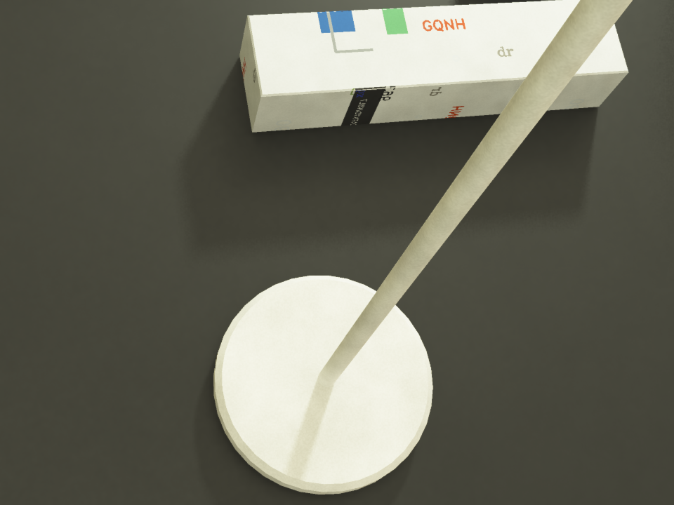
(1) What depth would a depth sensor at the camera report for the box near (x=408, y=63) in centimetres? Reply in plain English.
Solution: Approximately 53.0 cm.
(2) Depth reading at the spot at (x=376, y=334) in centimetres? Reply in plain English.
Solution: That's 50.5 cm.
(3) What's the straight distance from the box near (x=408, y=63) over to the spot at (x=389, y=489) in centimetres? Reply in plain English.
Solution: Straight line: 20.5 cm.
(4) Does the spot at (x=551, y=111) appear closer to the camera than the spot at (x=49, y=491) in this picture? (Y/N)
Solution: N
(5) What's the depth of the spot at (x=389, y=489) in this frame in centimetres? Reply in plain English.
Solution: That's 49.5 cm.
